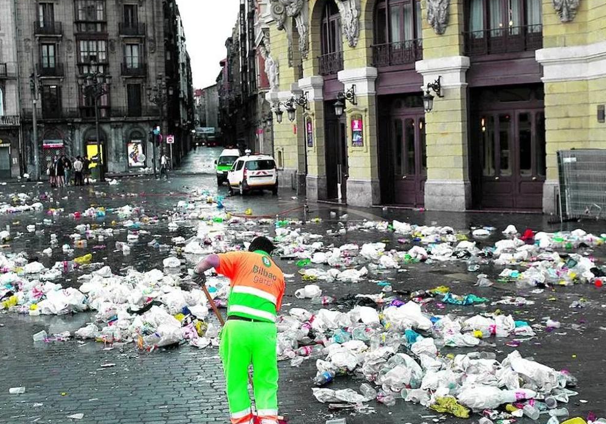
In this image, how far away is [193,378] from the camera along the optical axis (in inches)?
354

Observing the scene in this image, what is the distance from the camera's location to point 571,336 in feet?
33.6

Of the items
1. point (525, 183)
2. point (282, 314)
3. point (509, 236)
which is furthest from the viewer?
point (525, 183)

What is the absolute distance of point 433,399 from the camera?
25.6 feet

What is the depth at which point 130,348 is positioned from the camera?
1039cm

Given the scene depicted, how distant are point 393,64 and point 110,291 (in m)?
16.9

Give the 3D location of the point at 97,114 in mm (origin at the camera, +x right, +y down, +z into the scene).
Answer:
(-14133, -6722, 58387)

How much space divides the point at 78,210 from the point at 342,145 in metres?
10.1

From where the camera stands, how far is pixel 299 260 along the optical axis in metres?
16.8

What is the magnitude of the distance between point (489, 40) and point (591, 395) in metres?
18.8

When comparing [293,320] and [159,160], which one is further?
[159,160]

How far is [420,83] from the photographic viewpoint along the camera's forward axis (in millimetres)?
26683

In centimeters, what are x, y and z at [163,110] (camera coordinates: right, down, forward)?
(-1156, -841, 7054)

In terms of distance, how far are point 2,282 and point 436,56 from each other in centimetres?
1568

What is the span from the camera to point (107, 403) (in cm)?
818

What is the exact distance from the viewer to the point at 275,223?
23675mm

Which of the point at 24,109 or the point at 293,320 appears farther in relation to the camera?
the point at 24,109

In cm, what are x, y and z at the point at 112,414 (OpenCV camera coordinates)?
(-176, 188, 784)

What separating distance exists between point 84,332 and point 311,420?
4466 mm

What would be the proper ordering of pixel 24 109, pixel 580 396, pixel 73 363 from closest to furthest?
1. pixel 580 396
2. pixel 73 363
3. pixel 24 109

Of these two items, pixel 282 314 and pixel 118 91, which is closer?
pixel 282 314

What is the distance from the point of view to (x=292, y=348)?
32.4ft

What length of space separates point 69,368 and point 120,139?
62.2m
